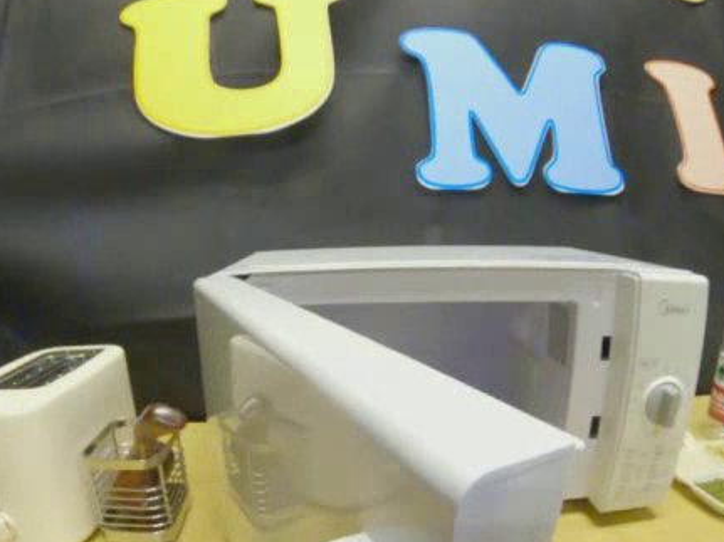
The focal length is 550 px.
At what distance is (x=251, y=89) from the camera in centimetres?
76.2

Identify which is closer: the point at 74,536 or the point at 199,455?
the point at 74,536

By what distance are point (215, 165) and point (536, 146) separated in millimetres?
501

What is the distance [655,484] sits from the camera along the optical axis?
447 millimetres

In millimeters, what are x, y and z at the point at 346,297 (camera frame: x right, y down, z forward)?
(-12, 24, 419)

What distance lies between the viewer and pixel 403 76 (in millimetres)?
800

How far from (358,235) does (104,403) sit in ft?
1.48

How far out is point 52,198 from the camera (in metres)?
0.71

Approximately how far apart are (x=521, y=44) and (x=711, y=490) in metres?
0.80

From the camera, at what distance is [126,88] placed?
728mm

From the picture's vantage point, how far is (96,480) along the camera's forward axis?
1.374 feet

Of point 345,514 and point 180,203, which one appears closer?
point 345,514

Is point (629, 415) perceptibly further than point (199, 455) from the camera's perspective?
No

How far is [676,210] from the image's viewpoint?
0.87 meters

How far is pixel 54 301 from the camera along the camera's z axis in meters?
0.71

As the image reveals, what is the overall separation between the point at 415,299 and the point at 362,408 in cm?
30.1

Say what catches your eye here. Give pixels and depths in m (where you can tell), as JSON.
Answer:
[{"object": "microwave oven", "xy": [535, 354], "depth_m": 0.532}, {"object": "small wire rack", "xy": [136, 480]}, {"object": "white toaster", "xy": [36, 443], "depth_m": 0.377}, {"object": "microwave door", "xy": [417, 438], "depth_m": 0.106}]

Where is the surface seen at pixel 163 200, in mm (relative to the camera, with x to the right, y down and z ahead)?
(-280, -125, 739)
